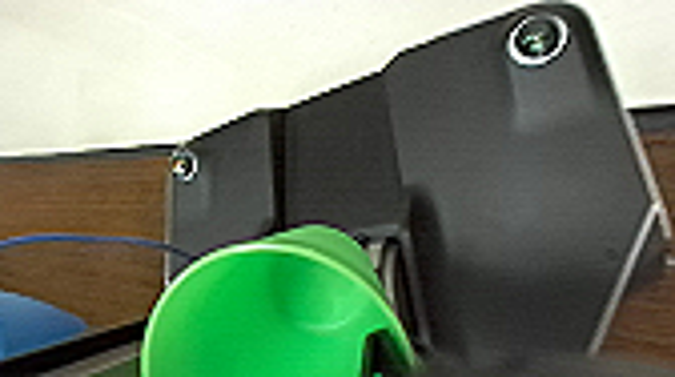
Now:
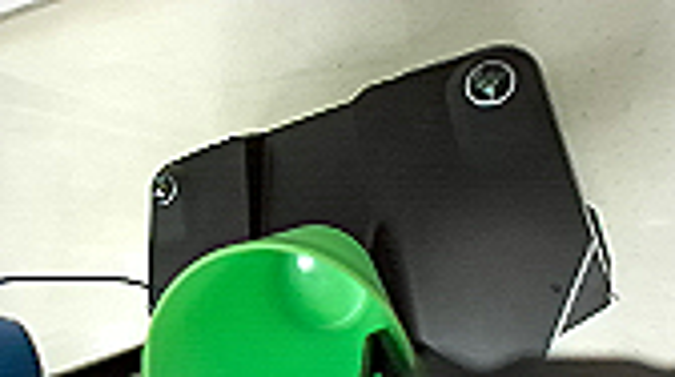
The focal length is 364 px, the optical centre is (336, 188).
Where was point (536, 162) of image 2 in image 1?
[588, 124]
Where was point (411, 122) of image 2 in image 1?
[448, 87]
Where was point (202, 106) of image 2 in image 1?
[220, 87]
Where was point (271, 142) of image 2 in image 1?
[296, 115]
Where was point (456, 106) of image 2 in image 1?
[498, 67]
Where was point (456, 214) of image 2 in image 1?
[498, 182]
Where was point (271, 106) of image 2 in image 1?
[291, 84]
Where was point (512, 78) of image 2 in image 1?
[561, 34]
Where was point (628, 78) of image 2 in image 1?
out of view
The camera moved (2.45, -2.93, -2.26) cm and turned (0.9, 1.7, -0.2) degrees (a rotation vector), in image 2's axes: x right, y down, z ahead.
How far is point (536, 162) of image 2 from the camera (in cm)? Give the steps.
In image 1: (588, 124)
Lens distortion: small
Corrected for the turn = (588, 124) rotated by (-0.9, -1.7, 0.2) degrees = (572, 132)
Disparity in x = 572 - 536 = 36 px
Pixels from centre = 572 - 336 = 236 px
Depth = (focal length · move right - pixels from centre · move ahead) / disparity = (364 · 2.45 - 236 · (-2.26)) / 36 = (891.8 - (-533.36)) / 36 = 1425.16 / 36 = 39.6 cm
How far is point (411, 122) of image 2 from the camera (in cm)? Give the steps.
In image 1: (448, 87)
Lens distortion: small
Corrected for the turn = (448, 87) rotated by (-0.9, -1.7, 0.2) degrees = (436, 94)
Disparity in y = 94 - 122 = -28 px
Pixels from centre = 94 - 188 = -94 px
Depth = (focal length · move down - pixels from centre · move ahead) / disparity = (364 · (-2.93) - (-94) · (-2.26)) / (-28) = (-1066.52 - 212.44) / (-28) = -1278.96 / (-28) = 45.7 cm
